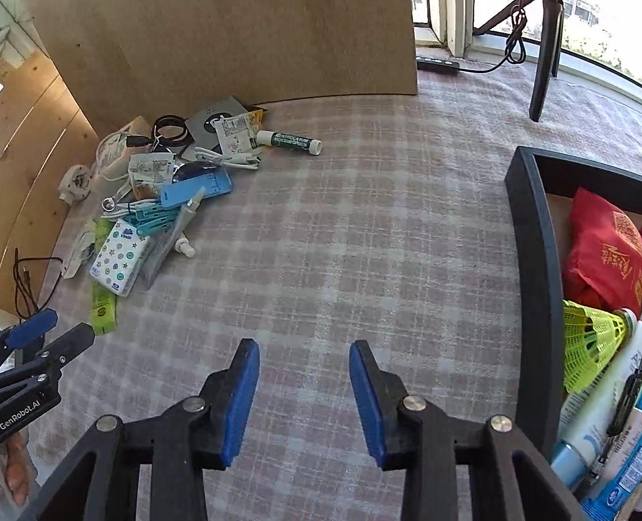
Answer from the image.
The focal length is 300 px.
- Camera distance of pixel (247,245)? [m]
- Around 0.268 m
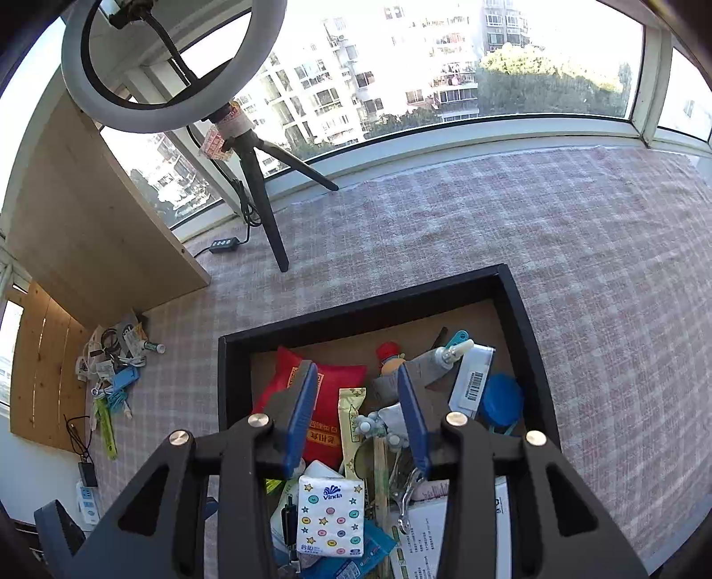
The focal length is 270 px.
- Camera distance of pixel (195,360)? [m]
- Around 0.349 m
